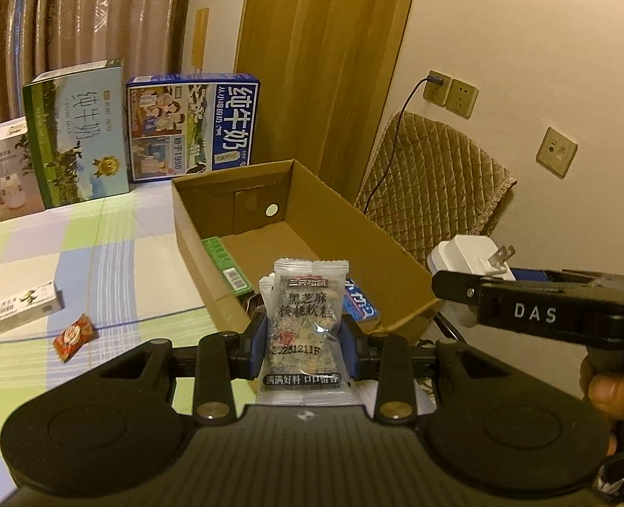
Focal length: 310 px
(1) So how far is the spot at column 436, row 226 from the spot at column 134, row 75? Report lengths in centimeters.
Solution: 140.4
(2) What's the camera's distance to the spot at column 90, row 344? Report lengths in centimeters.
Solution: 32.0
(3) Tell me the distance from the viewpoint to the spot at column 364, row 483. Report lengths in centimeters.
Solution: 4.2
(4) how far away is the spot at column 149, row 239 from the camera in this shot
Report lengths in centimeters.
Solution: 48.5
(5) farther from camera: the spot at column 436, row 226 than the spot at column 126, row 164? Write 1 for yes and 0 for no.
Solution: 1
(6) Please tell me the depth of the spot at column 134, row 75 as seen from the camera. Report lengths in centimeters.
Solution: 109.9
